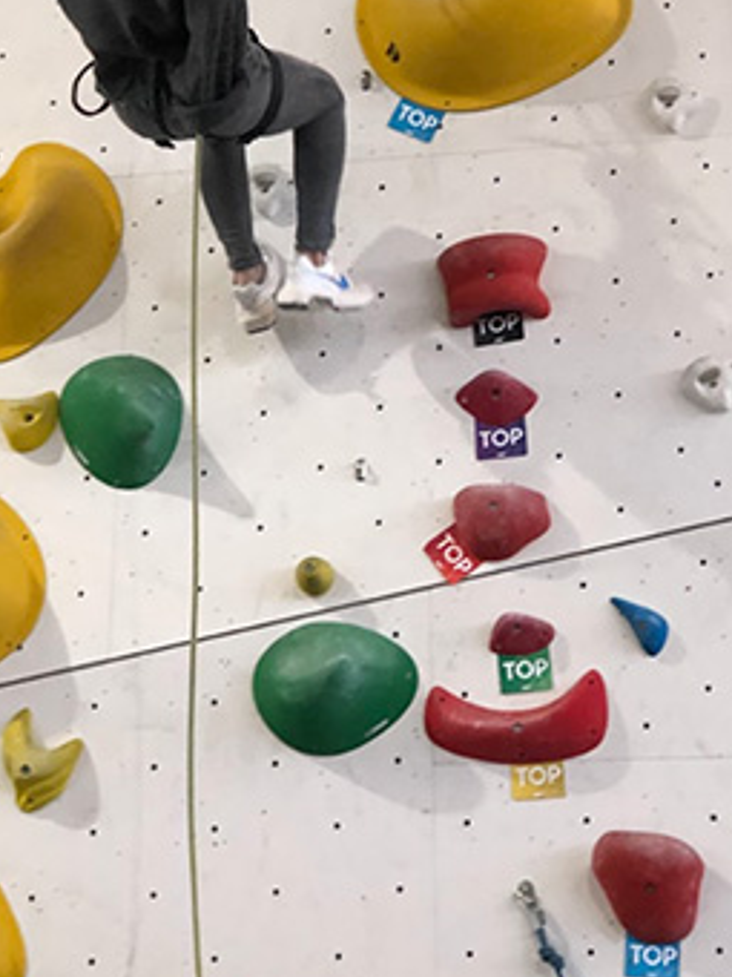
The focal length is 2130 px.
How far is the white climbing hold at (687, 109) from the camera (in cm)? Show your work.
Opposite edges: (648, 109), (718, 109)
Actual span ≈ 12.5 cm
Span in pixels = 718 - 648 = 70 px
Distance = focal length × actual span / span in pixels = 2130 × 12.5 / 70 = 380.4 cm
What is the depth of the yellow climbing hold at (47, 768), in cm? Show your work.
Opposite edges: (72, 738), (28, 814)
Actual span ≈ 14.3 cm
Span in pixels = √((72 - 28)² + (814 - 738)²) = 88 px
Distance = focal length × actual span / span in pixels = 2130 × 14.3 / 88 = 346.1 cm
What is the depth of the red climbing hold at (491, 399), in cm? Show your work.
Opposite edges: (454, 398), (537, 398)
Actual span ≈ 14.2 cm
Span in pixels = 537 - 454 = 83 px
Distance = focal length × actual span / span in pixels = 2130 × 14.2 / 83 = 364.4 cm
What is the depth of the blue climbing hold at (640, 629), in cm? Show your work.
Opposite edges: (615, 596), (655, 658)
Actual span ≈ 11.9 cm
Span in pixels = √((655 - 615)² + (658 - 596)²) = 74 px
Distance = focal length × actual span / span in pixels = 2130 × 11.9 / 74 = 342.5 cm
